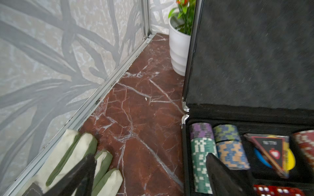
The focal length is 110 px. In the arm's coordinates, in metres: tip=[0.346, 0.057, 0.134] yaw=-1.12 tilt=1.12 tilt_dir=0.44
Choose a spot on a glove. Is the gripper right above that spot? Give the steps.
Glove: pixel (66, 151)
Where the gripper would land: (155, 173)
Error right in the picture ≈ -0.159 m
Error up in the picture ≈ 0.029 m
Picture right, in the arm's axes = (cos(yaw), sin(yaw)) = (cos(-1.12), sin(-1.12)) = (0.436, -0.900)
Picture up, in the arm's axes = (-sin(yaw), cos(yaw)) = (0.900, 0.436)
Move = error right × picture right + error up × picture up = -0.159 × (0.436, -0.900) + 0.029 × (0.900, 0.436) = (-0.043, 0.156) m
Target = tip + move = (0.346, 0.057) + (-0.043, 0.156) = (0.303, 0.213) m
Distance to move = √((-0.043)² + 0.156²) = 0.162 m
Lined up (within 0.02 m)? 0.162 ≥ 0.02, so no
